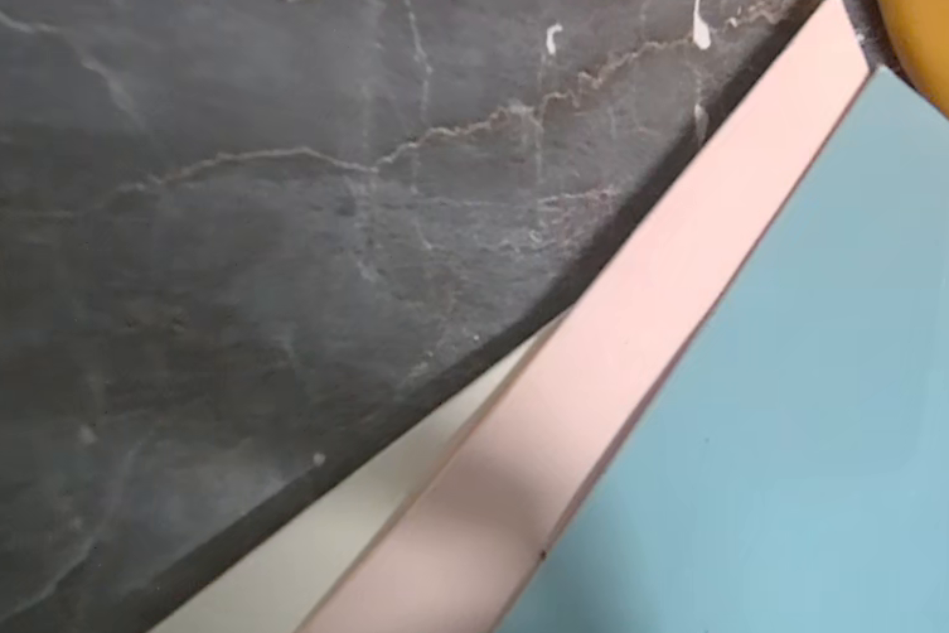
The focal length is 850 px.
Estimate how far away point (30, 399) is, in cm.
7.5
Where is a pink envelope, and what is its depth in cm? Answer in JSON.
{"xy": [440, 574], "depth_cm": 10.0}
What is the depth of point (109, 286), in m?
0.079
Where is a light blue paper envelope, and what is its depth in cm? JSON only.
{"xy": [919, 505], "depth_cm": 15.0}
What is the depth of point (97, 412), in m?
0.079
